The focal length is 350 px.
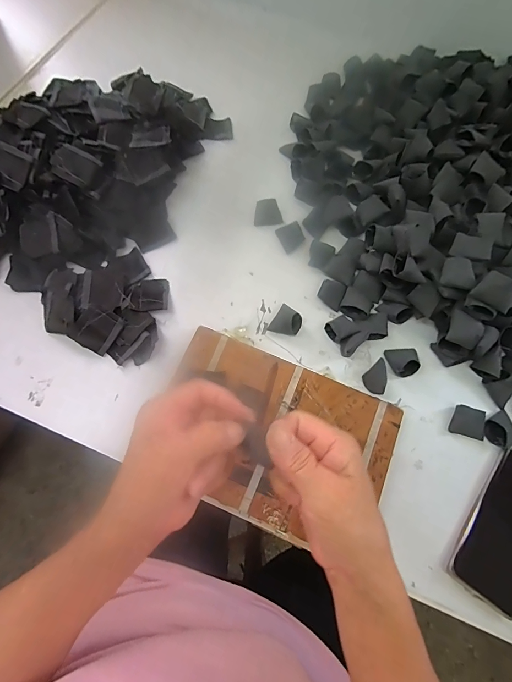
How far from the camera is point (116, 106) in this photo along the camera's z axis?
48.9cm

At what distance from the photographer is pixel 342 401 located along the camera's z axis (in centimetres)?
42.5

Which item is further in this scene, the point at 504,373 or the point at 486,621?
the point at 504,373

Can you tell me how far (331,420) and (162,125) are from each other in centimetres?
46.7

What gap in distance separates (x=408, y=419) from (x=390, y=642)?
0.830 ft

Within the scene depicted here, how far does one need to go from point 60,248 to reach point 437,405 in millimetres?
522

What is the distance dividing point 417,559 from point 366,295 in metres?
0.32

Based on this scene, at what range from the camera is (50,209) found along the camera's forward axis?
476 millimetres

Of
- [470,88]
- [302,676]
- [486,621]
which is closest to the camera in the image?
[302,676]

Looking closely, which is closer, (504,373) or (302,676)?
(302,676)

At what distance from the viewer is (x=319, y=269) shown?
497 mm

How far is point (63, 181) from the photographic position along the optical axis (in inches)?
18.03

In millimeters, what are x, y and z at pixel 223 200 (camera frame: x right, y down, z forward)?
(-50, -216, 540)

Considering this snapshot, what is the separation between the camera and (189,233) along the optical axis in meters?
0.51

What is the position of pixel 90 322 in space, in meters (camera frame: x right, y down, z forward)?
(-0.204, -0.023, 0.432)

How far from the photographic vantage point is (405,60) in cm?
63.2

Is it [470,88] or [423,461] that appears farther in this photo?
[470,88]

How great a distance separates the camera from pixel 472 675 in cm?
97.1

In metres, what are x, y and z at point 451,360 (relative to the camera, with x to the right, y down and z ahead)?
(0.249, 0.025, 0.447)

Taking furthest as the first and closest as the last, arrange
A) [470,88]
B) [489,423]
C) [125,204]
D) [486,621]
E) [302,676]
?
1. [470,88]
2. [125,204]
3. [489,423]
4. [486,621]
5. [302,676]

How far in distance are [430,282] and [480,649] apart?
1.18m

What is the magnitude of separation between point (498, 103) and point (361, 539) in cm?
69.4

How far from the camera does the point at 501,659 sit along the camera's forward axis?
0.98m
